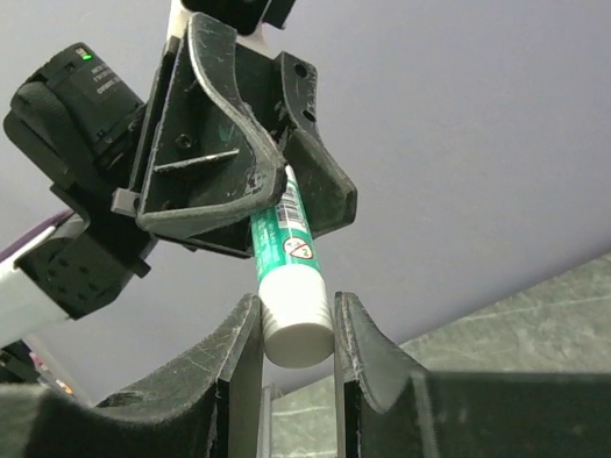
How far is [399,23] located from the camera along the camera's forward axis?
61.8 centimetres

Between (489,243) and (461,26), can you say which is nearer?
(461,26)

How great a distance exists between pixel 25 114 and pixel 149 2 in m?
0.411

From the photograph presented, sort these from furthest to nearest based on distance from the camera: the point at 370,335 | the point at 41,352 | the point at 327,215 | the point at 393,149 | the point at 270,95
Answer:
1. the point at 41,352
2. the point at 393,149
3. the point at 270,95
4. the point at 327,215
5. the point at 370,335

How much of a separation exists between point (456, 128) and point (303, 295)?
0.601 meters

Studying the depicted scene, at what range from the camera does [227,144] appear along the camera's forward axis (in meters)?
0.194

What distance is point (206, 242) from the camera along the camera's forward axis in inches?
8.80

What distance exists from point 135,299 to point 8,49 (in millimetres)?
373

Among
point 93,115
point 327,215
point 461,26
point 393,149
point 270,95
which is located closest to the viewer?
point 327,215

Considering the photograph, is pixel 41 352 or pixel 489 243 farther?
pixel 41 352

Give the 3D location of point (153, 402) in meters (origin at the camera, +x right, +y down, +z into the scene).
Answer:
(-0.021, 0.023, 0.068)

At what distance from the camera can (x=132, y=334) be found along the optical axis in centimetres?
80.0

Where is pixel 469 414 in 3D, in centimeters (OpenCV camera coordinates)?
(1.1, 1.2, 3.2)

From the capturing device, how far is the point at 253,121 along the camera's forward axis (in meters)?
0.184

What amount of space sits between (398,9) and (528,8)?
0.164 m

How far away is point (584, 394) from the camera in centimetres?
3.2

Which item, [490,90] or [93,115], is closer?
[93,115]

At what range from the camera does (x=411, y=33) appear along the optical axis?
2.044ft

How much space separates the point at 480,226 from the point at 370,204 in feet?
0.565

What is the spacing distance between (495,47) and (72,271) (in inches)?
22.06

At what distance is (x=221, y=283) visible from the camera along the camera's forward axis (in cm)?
76.6

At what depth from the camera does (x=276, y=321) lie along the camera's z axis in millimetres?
130

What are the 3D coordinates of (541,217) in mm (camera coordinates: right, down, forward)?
(355, -17, 744)
